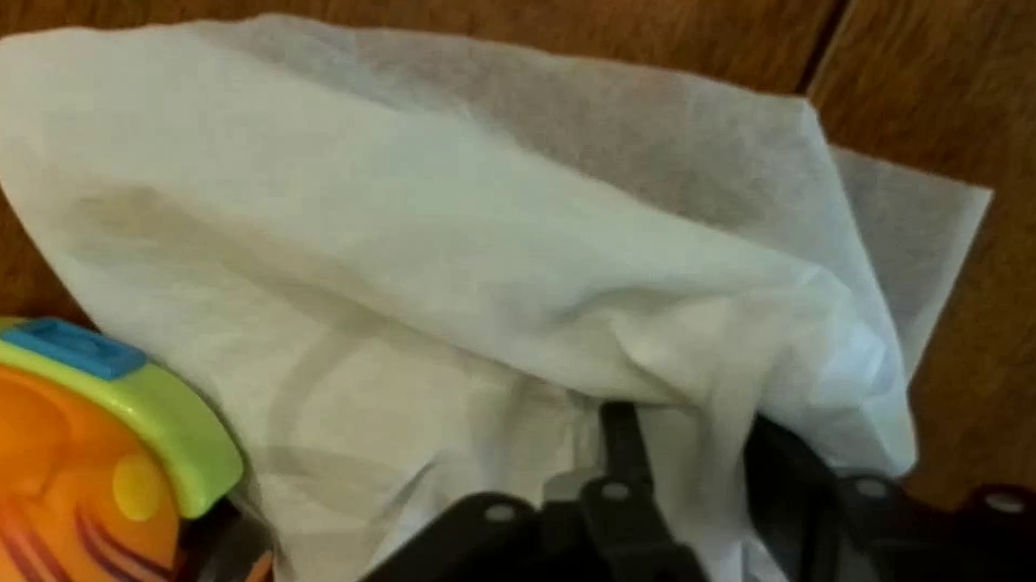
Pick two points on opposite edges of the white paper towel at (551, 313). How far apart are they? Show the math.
Physical size ≈ 17.4 cm
Edge pixels: (109, 333), (946, 297)
Apparent size = √((946 − 109)² + (333 − 297)²) = 838 px
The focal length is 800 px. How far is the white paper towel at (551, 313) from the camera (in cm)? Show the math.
Depth = focal length × physical size / apparent size = 800 × 17.4 / 838 = 16.6 cm
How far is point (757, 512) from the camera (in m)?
0.162
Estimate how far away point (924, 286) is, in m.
0.161
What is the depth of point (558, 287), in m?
0.155
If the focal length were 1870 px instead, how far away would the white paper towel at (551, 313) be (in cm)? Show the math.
Depth = focal length × physical size / apparent size = 1870 × 17.4 / 838 = 38.8 cm
